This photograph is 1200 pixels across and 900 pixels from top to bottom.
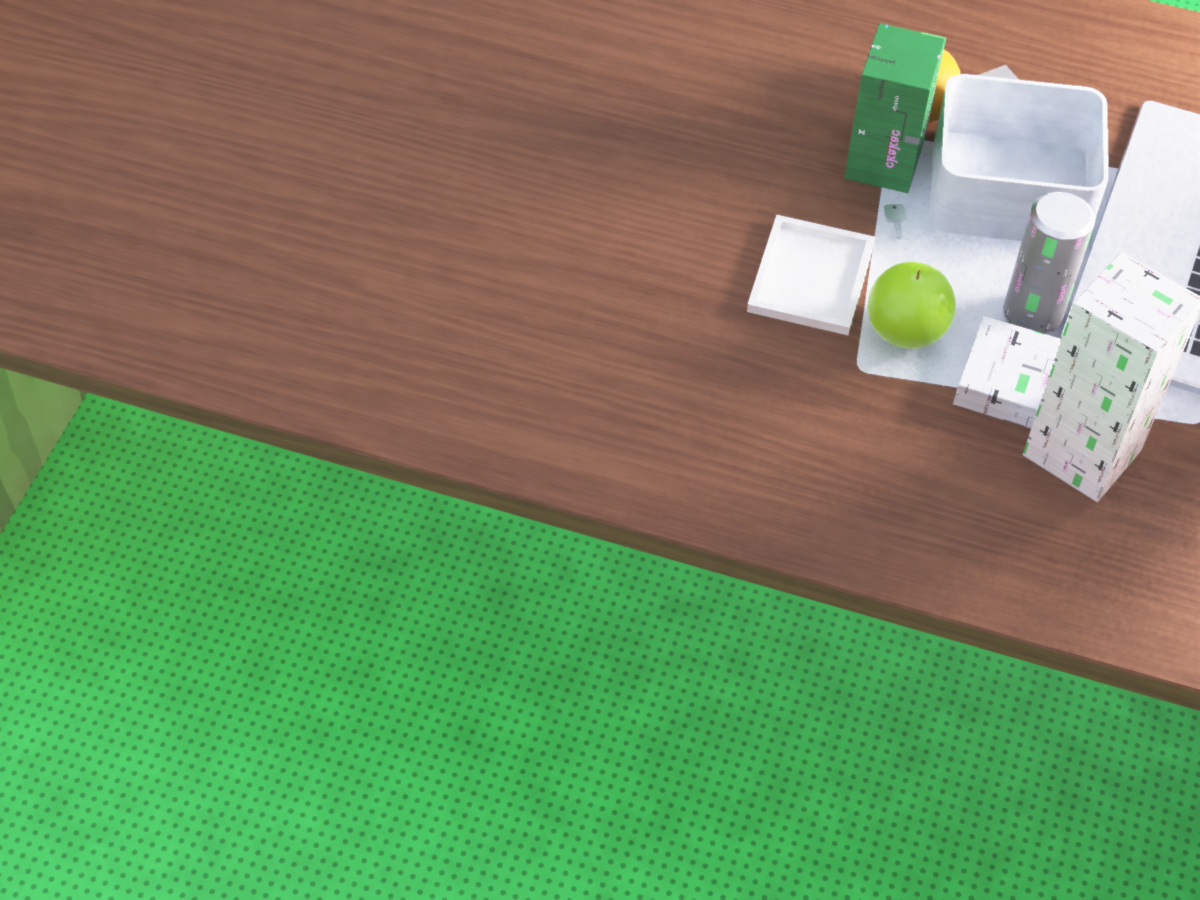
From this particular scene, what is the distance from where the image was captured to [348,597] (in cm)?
232.0

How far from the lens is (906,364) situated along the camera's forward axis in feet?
5.445

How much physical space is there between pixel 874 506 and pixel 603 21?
0.624 metres

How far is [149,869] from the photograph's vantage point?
211.4cm

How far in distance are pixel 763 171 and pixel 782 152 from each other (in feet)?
0.103

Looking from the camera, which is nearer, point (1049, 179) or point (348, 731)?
point (1049, 179)

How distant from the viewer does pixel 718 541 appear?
5.090ft

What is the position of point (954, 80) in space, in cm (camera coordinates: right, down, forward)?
(32.8, -34.2, 176.0)

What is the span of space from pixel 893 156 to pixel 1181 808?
893mm

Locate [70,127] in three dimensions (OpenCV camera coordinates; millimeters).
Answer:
(-504, -307, 1814)

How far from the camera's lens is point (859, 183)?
70.25 inches

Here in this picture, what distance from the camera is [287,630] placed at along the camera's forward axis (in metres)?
2.292

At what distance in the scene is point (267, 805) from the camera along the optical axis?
2.160 metres

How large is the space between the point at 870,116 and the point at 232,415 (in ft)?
2.053

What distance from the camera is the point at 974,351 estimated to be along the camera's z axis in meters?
1.633

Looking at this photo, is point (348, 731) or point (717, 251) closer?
point (717, 251)
